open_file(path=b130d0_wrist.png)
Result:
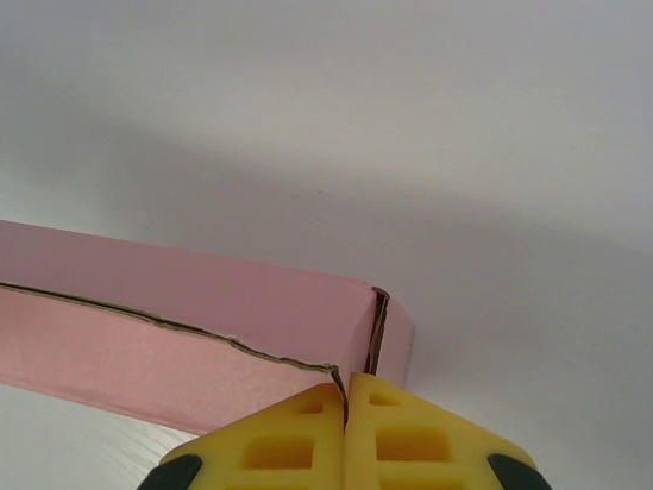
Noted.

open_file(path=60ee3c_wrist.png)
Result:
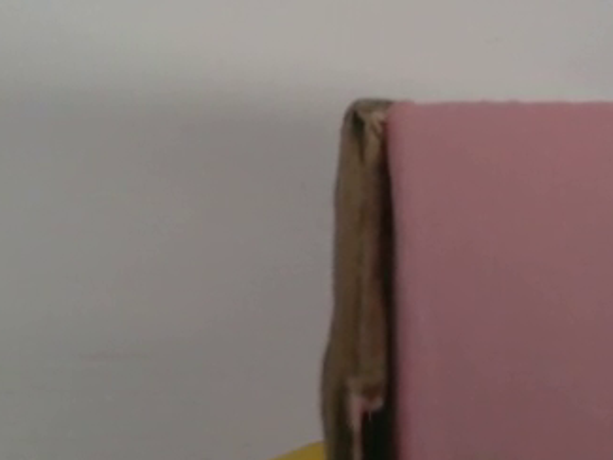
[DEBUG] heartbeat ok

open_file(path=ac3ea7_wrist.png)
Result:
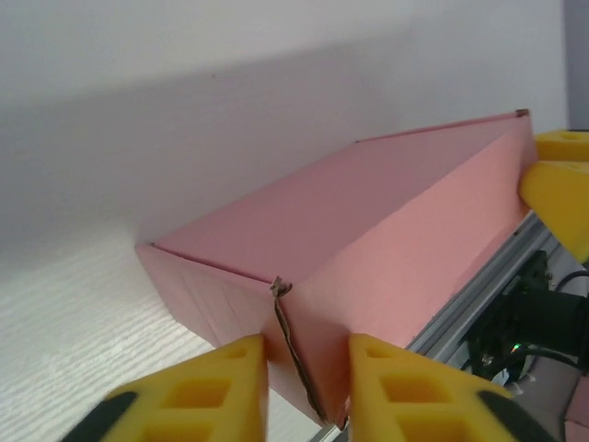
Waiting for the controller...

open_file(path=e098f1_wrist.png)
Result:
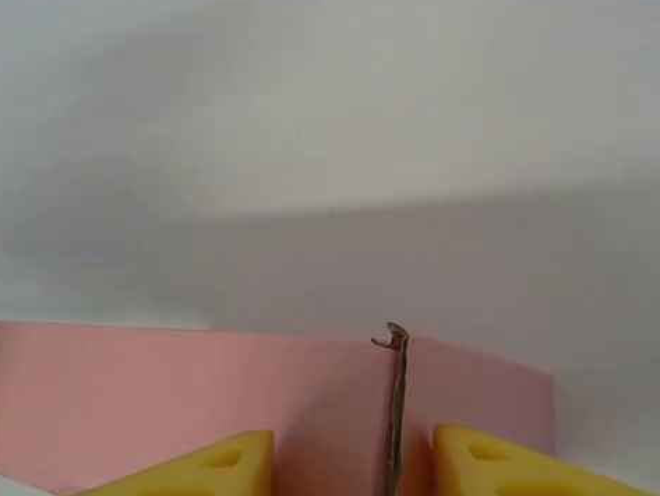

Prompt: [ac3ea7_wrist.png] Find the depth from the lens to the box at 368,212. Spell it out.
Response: one hundred five millimetres

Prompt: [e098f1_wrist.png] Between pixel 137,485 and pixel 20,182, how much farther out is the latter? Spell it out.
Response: three hundred twenty millimetres

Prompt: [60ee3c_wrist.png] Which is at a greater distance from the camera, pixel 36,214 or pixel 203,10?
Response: pixel 203,10

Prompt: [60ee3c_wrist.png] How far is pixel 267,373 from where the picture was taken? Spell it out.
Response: two hundred thirty-three millimetres

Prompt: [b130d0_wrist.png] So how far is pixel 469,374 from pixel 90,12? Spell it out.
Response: three hundred thirty-three millimetres

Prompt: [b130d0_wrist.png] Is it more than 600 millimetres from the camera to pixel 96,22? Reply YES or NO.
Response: NO

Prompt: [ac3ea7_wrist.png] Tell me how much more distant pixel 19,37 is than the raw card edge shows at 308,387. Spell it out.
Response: forty millimetres

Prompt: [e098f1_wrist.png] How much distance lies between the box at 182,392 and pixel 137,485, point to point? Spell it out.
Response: forty millimetres

